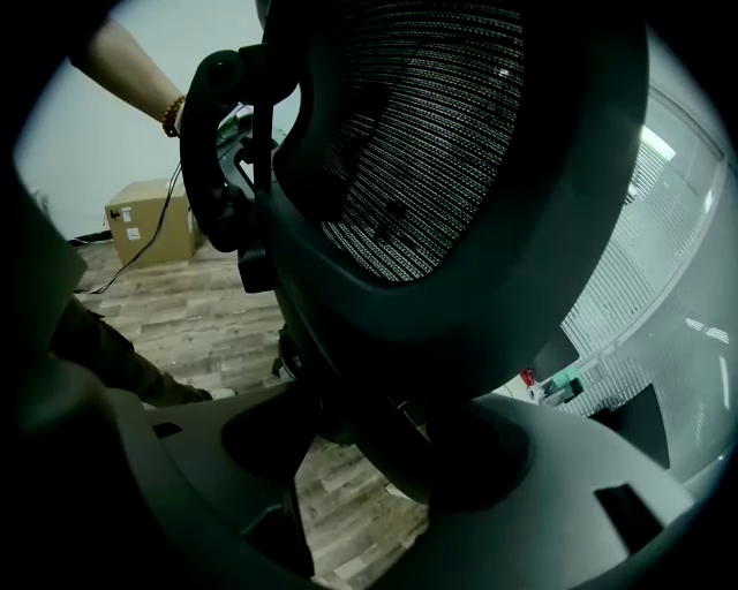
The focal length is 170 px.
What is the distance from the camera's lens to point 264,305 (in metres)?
1.10

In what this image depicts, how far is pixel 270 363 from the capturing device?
878mm

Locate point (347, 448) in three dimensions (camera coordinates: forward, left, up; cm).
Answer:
(72.9, 13.3, -79.2)

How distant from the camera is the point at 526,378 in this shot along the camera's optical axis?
58.0 cm

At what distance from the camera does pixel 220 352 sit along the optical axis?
2.547 ft

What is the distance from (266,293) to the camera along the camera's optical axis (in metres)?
1.17

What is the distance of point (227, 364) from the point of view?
75.7 cm

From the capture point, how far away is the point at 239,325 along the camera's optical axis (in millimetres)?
927

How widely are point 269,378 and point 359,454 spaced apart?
631 mm

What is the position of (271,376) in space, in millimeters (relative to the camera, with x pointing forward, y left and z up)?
(836, 563, -443)

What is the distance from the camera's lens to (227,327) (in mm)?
881

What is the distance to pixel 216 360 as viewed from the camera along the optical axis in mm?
736

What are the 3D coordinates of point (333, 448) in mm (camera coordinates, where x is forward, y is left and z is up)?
(707, 201, -776)
